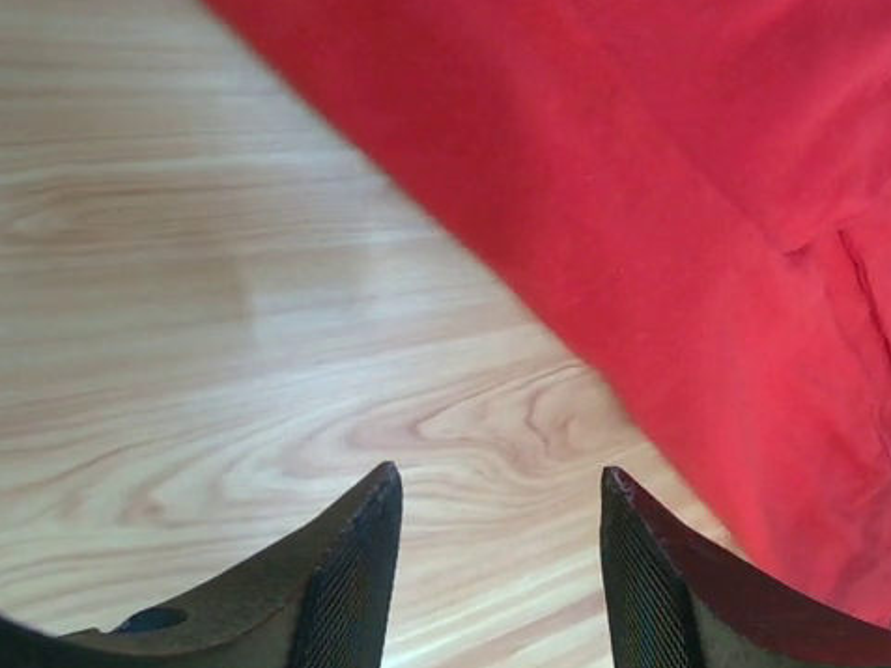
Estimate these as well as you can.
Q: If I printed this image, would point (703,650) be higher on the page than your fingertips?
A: No.
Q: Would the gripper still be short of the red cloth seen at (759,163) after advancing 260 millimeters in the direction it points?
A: No.
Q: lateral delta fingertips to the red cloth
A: 79 millimeters right.
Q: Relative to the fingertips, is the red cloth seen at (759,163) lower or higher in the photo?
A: Higher.
